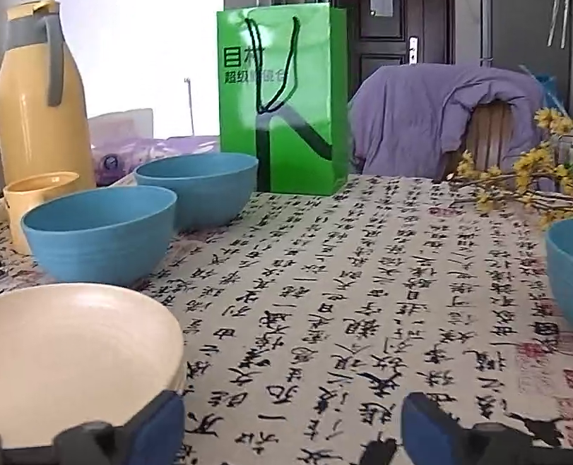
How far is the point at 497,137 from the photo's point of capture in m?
1.18

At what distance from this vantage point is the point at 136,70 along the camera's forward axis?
9.822 ft

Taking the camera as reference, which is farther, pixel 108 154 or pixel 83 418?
pixel 108 154

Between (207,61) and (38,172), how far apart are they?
2.38 metres

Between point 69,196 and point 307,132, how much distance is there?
13.08 inches

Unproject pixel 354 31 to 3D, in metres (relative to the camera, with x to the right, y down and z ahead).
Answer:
(0.624, -1.897, 4.657)

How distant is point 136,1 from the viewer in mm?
2847

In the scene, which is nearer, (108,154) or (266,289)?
(266,289)

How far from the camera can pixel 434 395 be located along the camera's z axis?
0.952 feet

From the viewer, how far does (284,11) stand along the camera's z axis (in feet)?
2.16

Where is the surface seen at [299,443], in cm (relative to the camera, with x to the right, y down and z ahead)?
(0.6, 10.9, 25.7)

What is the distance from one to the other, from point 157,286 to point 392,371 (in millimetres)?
227

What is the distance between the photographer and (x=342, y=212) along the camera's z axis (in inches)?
25.14

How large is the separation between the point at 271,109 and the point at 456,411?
52.1 cm

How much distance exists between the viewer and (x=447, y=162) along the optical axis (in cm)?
125.1

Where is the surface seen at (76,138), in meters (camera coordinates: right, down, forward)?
(-0.291, -0.135, 0.685)

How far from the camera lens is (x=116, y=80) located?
3054mm

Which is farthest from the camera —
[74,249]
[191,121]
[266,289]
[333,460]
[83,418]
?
[191,121]

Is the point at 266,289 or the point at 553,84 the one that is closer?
the point at 266,289

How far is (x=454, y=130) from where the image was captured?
4.018 feet

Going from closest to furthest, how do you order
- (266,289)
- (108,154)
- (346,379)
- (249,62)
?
(346,379) → (266,289) → (249,62) → (108,154)

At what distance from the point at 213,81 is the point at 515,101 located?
81.43 inches

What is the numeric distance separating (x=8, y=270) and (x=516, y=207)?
0.61 metres
